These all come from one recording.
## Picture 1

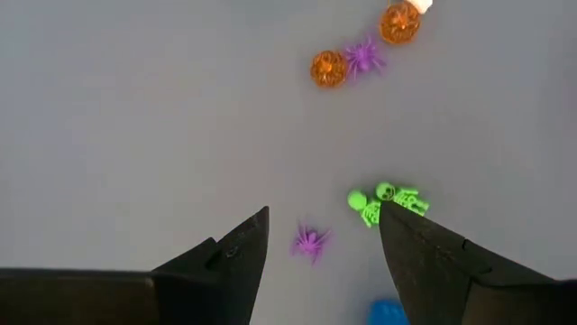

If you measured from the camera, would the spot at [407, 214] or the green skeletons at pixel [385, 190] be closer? the spot at [407, 214]
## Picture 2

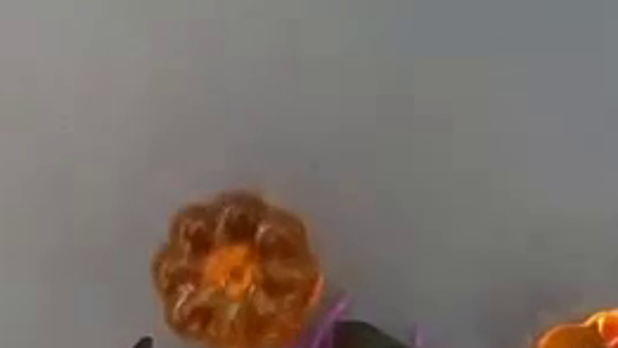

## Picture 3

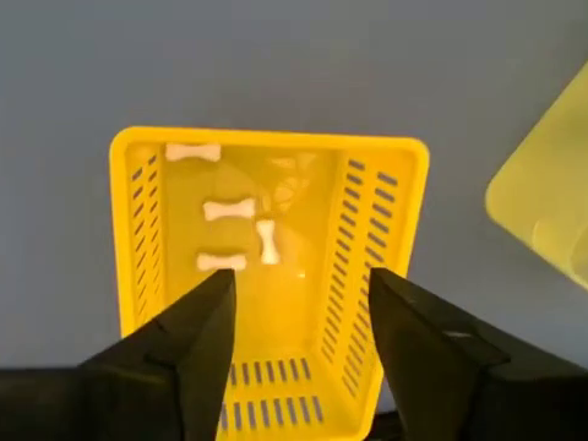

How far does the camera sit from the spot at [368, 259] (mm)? 186 mm
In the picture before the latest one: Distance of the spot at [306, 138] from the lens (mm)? 118 mm
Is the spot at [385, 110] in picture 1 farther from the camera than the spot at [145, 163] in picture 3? yes
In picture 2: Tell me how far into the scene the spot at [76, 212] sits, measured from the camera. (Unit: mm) 115 mm
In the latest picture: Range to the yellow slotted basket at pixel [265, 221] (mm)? 205 mm
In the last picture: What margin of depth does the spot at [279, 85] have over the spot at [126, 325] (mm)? 36 mm
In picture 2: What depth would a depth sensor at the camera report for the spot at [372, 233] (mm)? 119 mm
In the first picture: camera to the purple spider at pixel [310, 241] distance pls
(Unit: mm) 211 mm
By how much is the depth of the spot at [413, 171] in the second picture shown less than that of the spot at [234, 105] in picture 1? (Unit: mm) 84 mm
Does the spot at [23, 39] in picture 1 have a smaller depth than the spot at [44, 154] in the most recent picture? no
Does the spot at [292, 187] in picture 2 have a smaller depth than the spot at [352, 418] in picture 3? yes
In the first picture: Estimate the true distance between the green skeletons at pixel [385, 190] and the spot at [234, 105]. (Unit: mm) 117 mm
